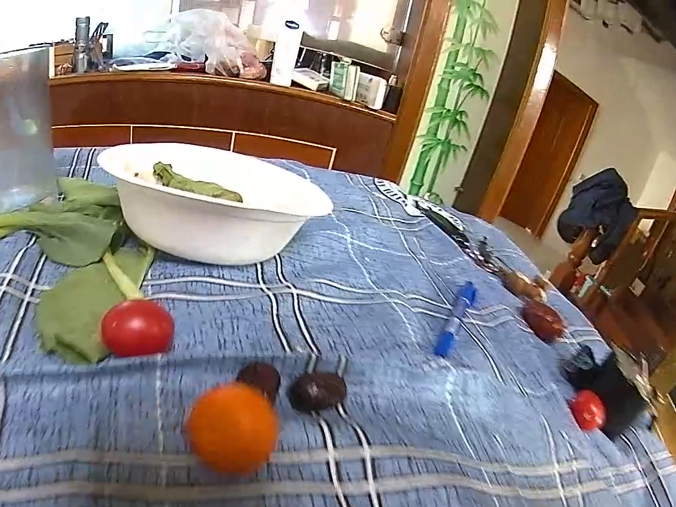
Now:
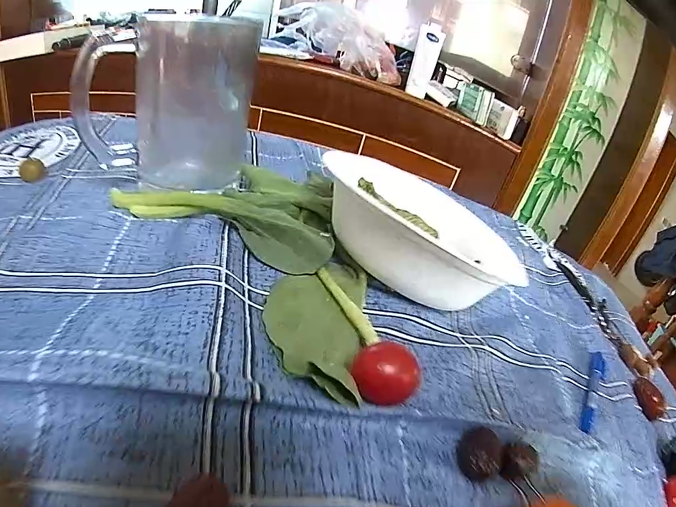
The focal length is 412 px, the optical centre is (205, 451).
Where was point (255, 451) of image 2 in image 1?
[5, 423]
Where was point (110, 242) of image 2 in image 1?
out of view
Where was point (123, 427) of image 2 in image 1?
out of view
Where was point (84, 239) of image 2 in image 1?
out of view
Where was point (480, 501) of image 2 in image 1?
hidden
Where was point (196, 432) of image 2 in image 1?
out of view
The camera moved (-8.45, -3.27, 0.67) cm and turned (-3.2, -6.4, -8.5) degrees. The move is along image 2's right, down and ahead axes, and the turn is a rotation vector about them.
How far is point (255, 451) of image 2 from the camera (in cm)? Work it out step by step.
Match in image 1: (5, 423)
Lens distortion: too large to triangulate
Estimated depth ≈ 16.3 cm
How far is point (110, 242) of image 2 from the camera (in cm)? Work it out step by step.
Match in image 1: out of view, so can't triangulate
Estimated depth ≈ 22.9 cm
